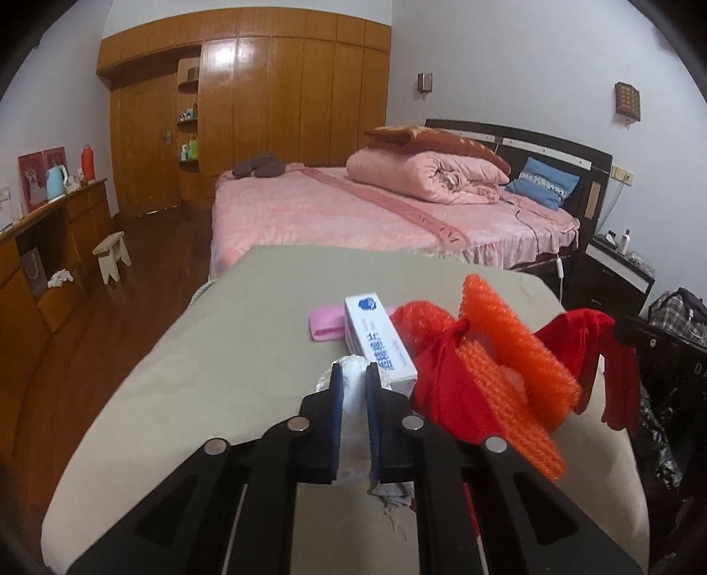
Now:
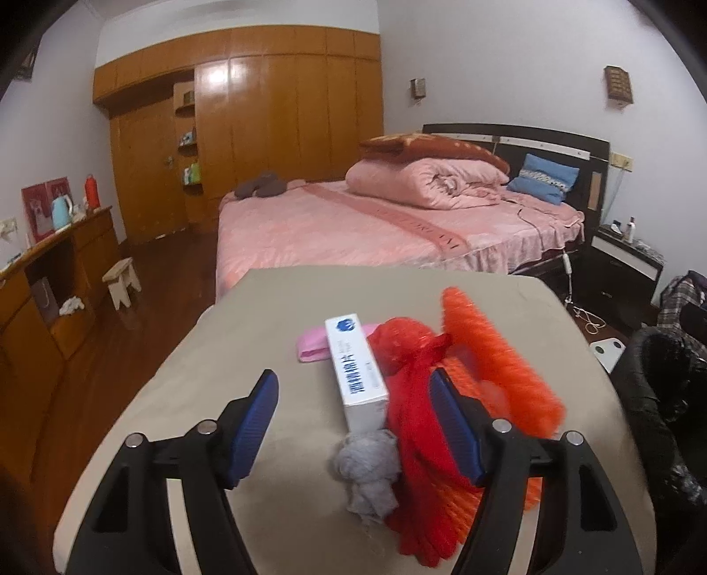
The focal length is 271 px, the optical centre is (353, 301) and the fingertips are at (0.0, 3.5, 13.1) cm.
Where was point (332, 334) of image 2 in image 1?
[355, 312]
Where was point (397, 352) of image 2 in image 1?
[419, 334]
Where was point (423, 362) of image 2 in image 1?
[448, 344]
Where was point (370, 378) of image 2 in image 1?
[398, 357]
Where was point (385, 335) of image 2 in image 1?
[408, 317]
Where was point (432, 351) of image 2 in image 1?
[453, 335]
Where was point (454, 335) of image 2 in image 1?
[472, 321]
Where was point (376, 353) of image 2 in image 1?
[400, 333]
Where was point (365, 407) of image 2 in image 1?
[396, 385]
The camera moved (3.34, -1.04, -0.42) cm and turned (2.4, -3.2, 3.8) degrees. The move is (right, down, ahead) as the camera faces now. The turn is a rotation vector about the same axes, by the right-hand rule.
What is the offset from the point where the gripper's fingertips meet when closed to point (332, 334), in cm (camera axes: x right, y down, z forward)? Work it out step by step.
Match in image 1: (355, 312)
Lens distortion: small
Without the rotation = (355, 312) rotated by (-2.4, 3.2, -3.8) degrees = (371, 323)
Disparity in x = 371 - 332 = 39 px
Pixels from centre = 371 - 353 = 18 px
Depth = (focal length * move right - pixels from centre * move ahead) / disparity = (271 * 3.34 - 18 * (-0.42)) / 39 = (905.14 - (-7.56)) / 39 = 912.7 / 39 = 23.4 cm
Right of the camera = (x - centre x) * depth / focal length = (332 - 353) * 23.4 / 271 = -1.8 cm
Down from the camera = (y - centre y) * depth / focal length = (334 - 301) * 23.4 / 271 = 2.8 cm
Offset = (right, down, depth) - fingertips = (-1.8, 2.8, 23.4) - (0.0, 3.5, 13.1) = (-1.8, -0.7, 10.3) cm
Between the fingers? no
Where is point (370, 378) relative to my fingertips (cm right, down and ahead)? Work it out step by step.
Match in image 1: (398, 357)
Lens distortion: small
Without the rotation = (398, 357) rotated by (-2.4, 3.2, -3.8) degrees = (418, 366)
Disparity in x = 418 - 370 = 48 px
Pixels from centre = 418 - 353 = 65 px
Depth = (focal length * move right - pixels from centre * move ahead) / disparity = (271 * 3.34 - 65 * (-0.42)) / 48 = (905.14 - (-27.3)) / 48 = 932.44 / 48 = 19.4 cm
Right of the camera ≈ 1.2 cm
Down from the camera ≈ 5.7 cm
Offset = (right, down, depth) - fingertips = (1.2, 5.7, 19.4) - (0.0, 3.5, 13.1) = (1.2, 2.2, 6.3) cm
Between the fingers? no
